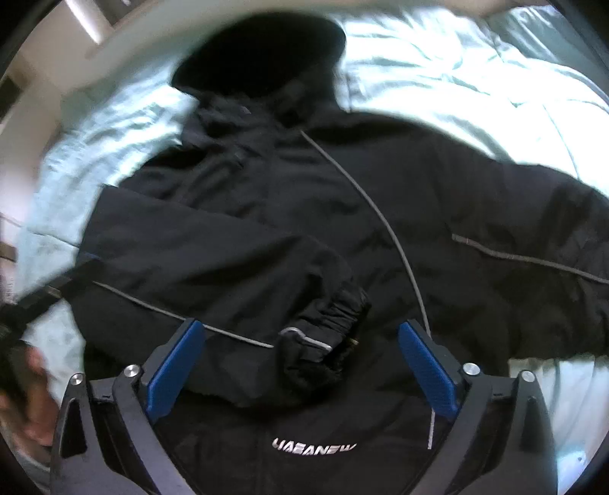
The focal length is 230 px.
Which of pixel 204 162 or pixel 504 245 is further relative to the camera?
pixel 204 162

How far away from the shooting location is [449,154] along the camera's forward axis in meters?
0.22

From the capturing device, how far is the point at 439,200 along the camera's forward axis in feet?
0.67

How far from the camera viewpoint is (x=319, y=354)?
14.3 centimetres

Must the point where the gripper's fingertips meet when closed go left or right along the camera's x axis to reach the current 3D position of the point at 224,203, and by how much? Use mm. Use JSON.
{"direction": "left", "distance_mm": 88}

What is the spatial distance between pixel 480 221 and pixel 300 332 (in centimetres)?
20.4

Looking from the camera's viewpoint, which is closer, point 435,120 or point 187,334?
point 187,334

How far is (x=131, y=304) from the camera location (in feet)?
0.49

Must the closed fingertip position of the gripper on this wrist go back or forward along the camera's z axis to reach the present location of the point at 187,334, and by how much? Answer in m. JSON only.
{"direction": "back", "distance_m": 0.036}

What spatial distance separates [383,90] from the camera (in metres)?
0.26

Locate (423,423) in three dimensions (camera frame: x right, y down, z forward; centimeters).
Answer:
(10.8, 15.5, 14.9)

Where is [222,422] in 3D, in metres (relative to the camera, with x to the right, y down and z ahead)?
(-0.080, 0.165, 0.174)

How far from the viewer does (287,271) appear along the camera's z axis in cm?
17.2

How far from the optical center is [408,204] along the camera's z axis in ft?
0.69

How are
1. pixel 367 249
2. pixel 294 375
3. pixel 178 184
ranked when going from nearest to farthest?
pixel 294 375 → pixel 367 249 → pixel 178 184

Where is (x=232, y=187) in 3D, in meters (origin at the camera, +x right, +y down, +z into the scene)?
(-0.080, -0.072, 0.243)

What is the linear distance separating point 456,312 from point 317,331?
0.410 ft

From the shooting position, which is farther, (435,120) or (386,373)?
(435,120)

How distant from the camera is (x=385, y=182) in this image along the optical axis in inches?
8.63

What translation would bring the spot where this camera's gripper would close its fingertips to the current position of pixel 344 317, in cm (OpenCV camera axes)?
(2.6, 0.7, 2.4)

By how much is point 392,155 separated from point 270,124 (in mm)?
145

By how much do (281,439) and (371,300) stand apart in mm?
153

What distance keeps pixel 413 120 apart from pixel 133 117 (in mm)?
511

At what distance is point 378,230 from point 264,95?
22.3 cm

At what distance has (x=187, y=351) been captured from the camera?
3.54 inches

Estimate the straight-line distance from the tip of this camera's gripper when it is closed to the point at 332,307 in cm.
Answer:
3.1

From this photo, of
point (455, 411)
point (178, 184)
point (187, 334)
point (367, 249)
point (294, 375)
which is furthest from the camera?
point (178, 184)
